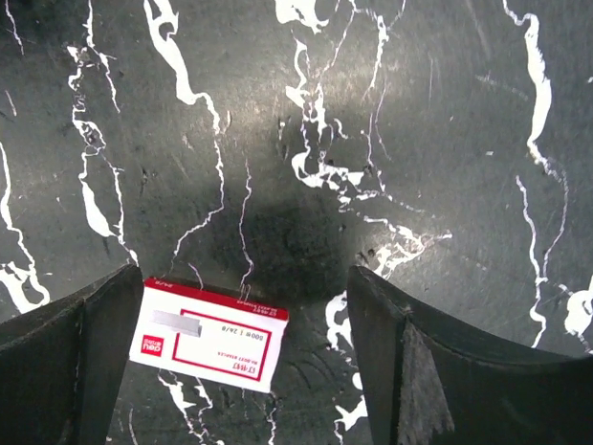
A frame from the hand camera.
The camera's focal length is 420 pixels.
In the real scene, the spot at pixel column 157, row 413 and the spot at pixel column 551, row 301 are separated by 7.8 in, point to point.
When the spot at pixel column 551, row 301 and the spot at pixel column 54, row 372 are compared by camera distance, the farther is the spot at pixel column 551, row 301.
The distance from the camera to the spot at pixel column 497, row 50 is 6.8 in.
Looking at the spot at pixel column 157, row 413 and the spot at pixel column 446, row 39, the one further back is the spot at pixel column 157, row 413.
As the crow flies, the spot at pixel column 446, row 39 to the spot at pixel column 497, row 50 is 0.8 in.
